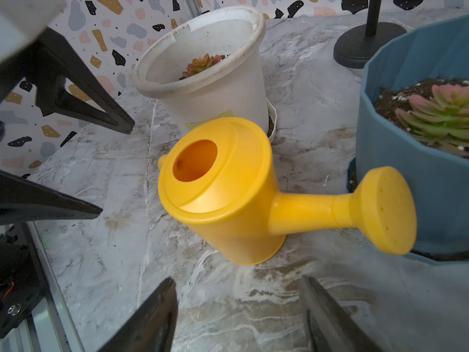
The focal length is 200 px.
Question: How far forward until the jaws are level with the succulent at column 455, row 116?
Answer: Estimated 80 mm.

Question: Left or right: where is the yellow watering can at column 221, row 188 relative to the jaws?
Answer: My answer: left.

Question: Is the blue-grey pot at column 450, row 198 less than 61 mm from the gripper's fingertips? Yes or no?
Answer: no

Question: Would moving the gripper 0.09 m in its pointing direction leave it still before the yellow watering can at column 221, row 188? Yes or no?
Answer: no

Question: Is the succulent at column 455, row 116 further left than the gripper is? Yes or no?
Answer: no

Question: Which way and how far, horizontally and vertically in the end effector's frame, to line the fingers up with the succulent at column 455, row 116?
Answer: The gripper should go 151 mm to the right and 60 mm up.

